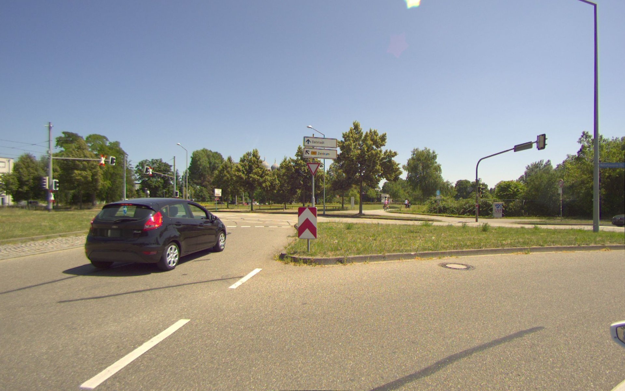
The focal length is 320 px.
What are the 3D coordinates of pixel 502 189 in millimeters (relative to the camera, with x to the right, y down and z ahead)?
(21204, -895, 36269)

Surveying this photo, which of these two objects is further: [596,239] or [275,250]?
[596,239]

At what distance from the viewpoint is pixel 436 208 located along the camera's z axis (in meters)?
41.7

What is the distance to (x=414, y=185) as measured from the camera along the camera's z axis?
63449 mm

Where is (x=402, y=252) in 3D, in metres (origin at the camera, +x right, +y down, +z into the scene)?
(2.21, 1.32, 8.13)

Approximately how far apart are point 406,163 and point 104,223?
61.2m

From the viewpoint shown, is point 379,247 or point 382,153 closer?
point 379,247

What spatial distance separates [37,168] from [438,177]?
75403 millimetres

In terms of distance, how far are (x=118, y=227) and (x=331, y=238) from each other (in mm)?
5655

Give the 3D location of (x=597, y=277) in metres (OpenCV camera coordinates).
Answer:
(5.47, 1.48, 6.20)

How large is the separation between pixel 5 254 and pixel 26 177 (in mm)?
65761

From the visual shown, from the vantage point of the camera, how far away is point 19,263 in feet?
22.1

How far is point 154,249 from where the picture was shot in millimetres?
6093

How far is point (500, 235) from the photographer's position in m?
11.0

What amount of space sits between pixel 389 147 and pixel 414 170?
90.5 feet

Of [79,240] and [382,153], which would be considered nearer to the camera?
[79,240]

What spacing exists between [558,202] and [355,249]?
3533cm

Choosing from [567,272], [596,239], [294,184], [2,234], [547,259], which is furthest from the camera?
[294,184]

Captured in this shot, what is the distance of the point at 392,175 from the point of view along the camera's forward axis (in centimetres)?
3751

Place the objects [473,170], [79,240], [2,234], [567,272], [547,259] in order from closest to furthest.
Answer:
[79,240], [567,272], [547,259], [2,234], [473,170]

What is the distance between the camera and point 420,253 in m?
8.35

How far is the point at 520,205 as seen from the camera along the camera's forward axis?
3465 cm

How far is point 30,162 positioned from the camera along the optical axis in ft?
189
